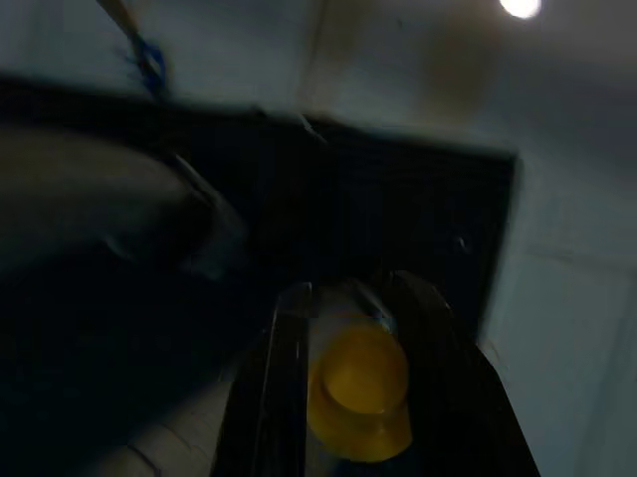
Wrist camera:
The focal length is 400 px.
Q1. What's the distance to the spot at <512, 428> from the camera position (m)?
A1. 0.066 metres

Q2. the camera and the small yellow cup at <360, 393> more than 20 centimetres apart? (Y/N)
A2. N

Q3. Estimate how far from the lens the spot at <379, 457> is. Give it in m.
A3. 0.092 metres

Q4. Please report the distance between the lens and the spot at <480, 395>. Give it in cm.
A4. 6.9 centimetres

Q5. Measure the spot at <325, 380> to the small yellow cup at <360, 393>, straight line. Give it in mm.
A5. 7 millimetres

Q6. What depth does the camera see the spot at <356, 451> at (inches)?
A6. 3.6 inches

